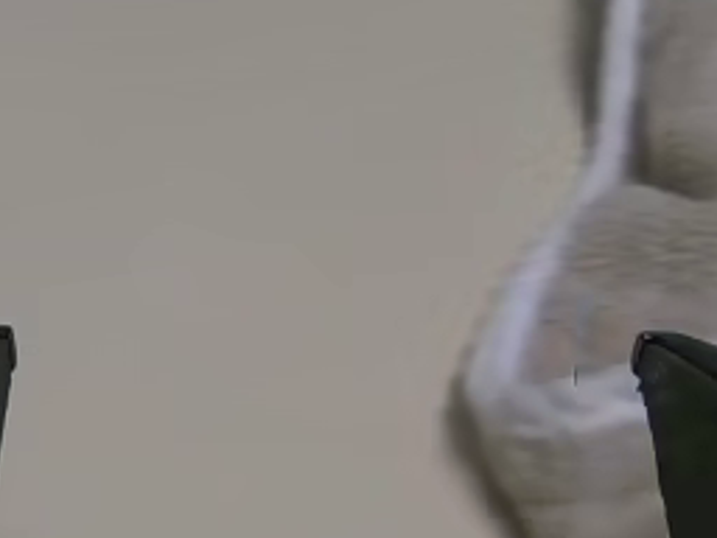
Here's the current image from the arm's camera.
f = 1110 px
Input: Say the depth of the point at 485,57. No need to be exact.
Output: 34 centimetres
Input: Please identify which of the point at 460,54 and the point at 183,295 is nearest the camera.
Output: The point at 183,295
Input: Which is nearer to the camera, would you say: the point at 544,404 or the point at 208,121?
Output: The point at 544,404
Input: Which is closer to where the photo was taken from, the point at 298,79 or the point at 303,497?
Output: The point at 303,497
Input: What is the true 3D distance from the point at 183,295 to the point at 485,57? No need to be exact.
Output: 14 centimetres
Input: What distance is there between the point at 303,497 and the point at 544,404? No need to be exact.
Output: 5 centimetres
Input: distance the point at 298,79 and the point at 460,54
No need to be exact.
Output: 5 centimetres
